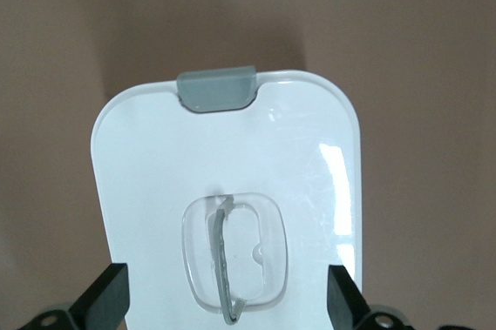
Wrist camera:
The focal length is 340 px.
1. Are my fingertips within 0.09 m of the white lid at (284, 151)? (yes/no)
No.
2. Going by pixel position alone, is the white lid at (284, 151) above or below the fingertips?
Above.
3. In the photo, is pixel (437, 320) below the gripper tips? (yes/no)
Yes.
